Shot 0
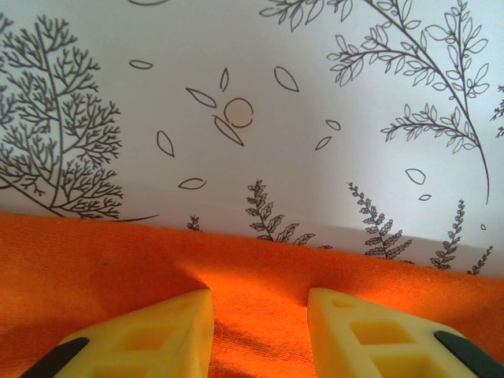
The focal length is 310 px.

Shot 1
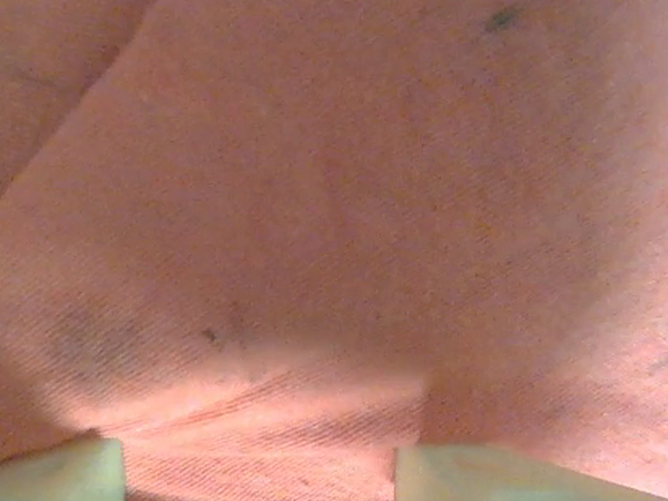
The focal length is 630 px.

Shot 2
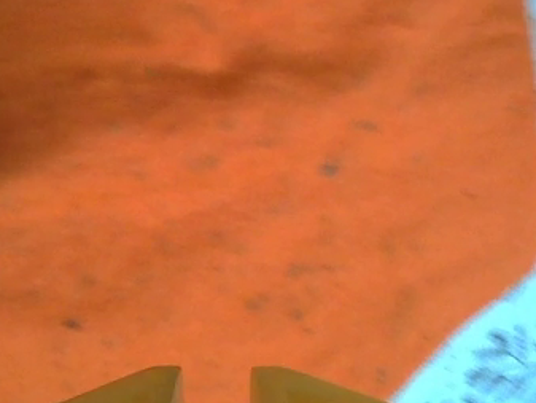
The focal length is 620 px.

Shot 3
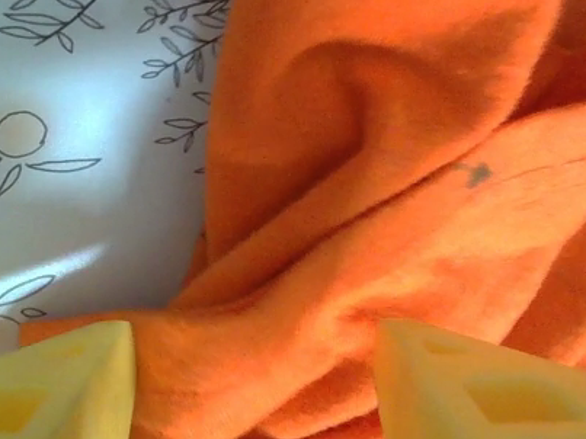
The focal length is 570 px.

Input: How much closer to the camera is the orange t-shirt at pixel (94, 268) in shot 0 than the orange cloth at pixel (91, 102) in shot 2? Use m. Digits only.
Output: 0.046
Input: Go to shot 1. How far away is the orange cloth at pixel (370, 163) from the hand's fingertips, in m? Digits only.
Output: 0.049
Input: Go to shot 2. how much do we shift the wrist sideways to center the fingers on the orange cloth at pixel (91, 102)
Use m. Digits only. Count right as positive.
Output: -0.025
